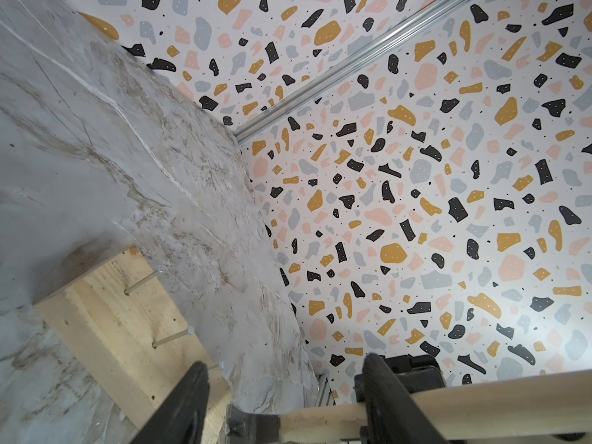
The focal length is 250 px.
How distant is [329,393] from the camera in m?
0.699

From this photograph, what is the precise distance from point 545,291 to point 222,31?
89.1 centimetres

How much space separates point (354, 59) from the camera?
691 millimetres

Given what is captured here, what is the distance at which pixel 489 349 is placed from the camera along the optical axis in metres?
0.646

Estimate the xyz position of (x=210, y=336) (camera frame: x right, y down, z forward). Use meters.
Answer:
(-0.123, 0.153, 0.344)

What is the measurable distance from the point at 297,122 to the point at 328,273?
1.418 feet

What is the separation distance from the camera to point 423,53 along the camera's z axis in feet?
2.240

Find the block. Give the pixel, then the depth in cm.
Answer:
(119, 327), 19.4 cm

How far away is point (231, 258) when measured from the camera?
47.3 centimetres

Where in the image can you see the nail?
(219, 364)

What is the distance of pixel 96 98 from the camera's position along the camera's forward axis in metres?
0.303

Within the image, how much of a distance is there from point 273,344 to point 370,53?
0.711 meters

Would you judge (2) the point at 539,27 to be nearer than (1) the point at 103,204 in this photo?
No

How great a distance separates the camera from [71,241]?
0.715ft

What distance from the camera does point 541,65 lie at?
2.086 ft

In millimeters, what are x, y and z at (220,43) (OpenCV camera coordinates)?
(-153, -334, 503)

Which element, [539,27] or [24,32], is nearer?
[24,32]

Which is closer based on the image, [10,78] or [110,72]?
[10,78]

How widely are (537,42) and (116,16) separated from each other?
0.874 m
